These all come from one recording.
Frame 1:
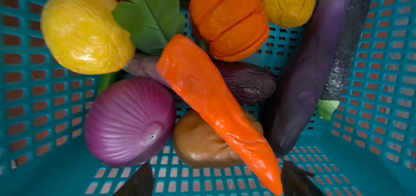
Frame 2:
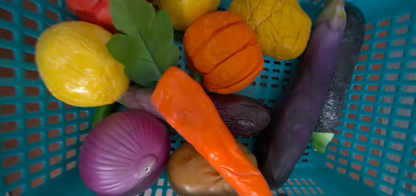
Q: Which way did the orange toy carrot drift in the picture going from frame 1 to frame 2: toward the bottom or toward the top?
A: toward the bottom
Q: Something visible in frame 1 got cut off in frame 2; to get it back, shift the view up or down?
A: down
